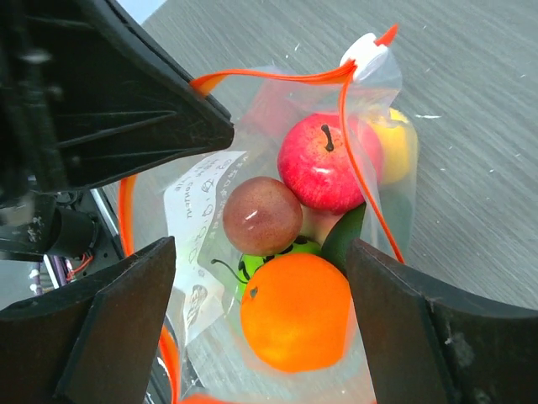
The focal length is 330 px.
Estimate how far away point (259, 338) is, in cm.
19.9
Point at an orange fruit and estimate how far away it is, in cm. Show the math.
Position in the image: (298, 316)
Endpoints: (286, 255), (307, 371)
Span in the image = √((307 - 286)² + (371 - 255)²) = 118 px
Physical span ≈ 7.1 cm
Depth = focal length × physical span / span in the image = 330 × 7.1 / 118 = 19.9 cm
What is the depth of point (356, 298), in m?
0.133
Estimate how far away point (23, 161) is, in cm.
11.1
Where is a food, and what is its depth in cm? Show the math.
Position in the image: (262, 215)
Endpoints: (233, 245), (289, 190)
Span in the image = √((289 - 233)² + (245 - 190)²) = 78 px
Physical span ≈ 5.8 cm
Depth = focal length × physical span / span in the image = 330 × 5.8 / 78 = 24.5 cm
